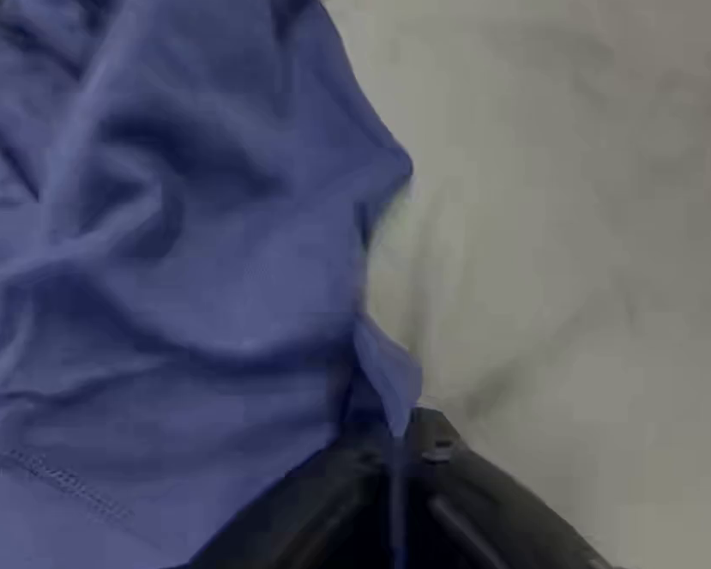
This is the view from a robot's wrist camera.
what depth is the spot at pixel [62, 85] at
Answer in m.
About 0.140 metres

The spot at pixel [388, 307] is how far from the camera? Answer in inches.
About 5.3 inches

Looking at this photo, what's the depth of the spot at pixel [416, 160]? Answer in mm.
About 142 millimetres

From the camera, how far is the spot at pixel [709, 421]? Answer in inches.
About 4.9 inches

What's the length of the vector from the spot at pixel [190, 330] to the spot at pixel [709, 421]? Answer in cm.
About 15.7 centimetres

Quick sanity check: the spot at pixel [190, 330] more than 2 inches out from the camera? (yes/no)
Yes

